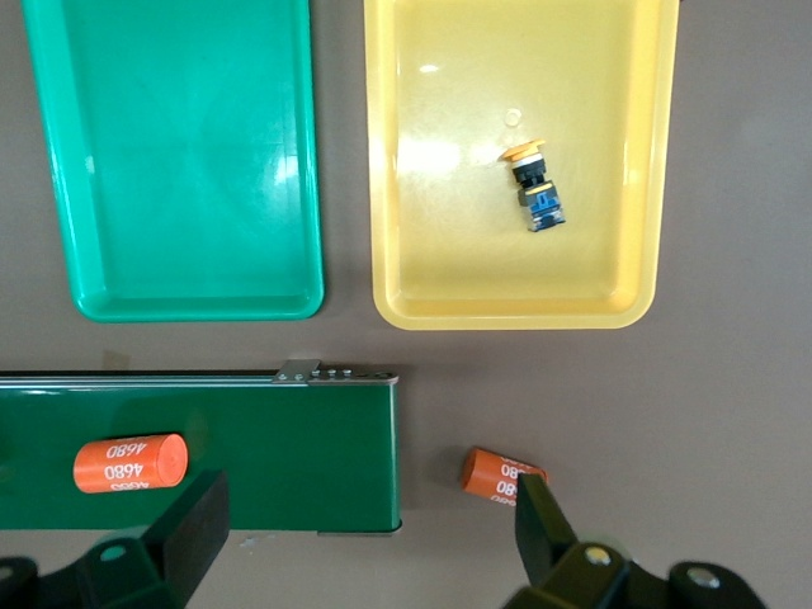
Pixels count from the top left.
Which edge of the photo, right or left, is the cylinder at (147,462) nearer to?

left

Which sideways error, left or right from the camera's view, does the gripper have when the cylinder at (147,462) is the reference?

right

